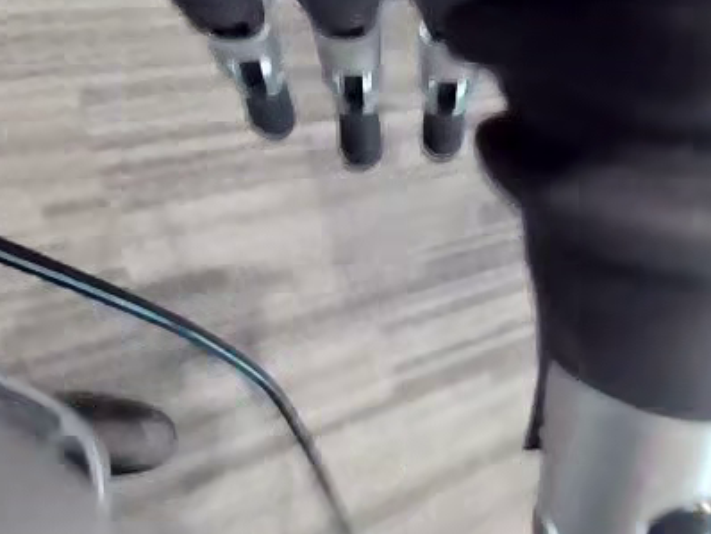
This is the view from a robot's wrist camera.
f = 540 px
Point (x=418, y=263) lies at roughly 0.68 metres from the camera.
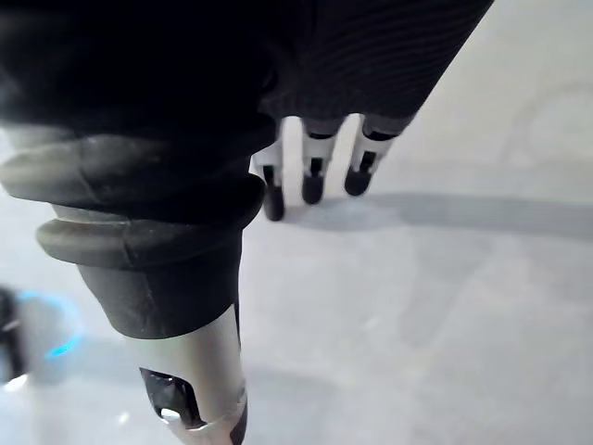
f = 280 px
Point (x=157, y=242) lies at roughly 0.05 metres from the camera.
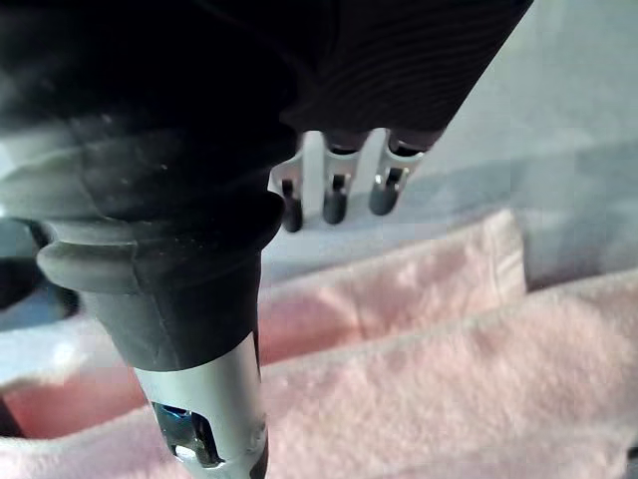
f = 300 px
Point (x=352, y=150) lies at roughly 0.11 metres from the camera.
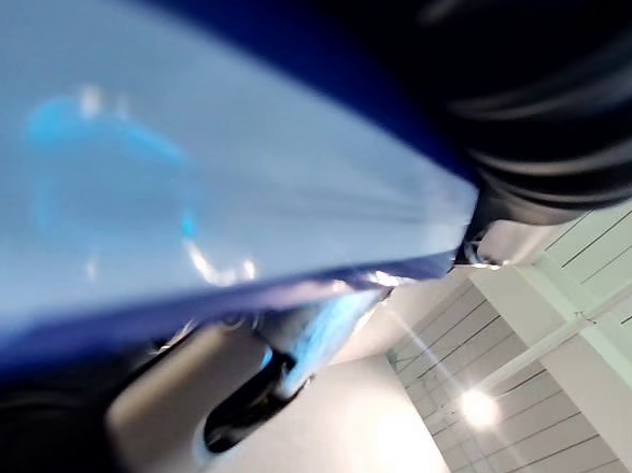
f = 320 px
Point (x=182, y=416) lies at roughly 0.09 metres from the camera.
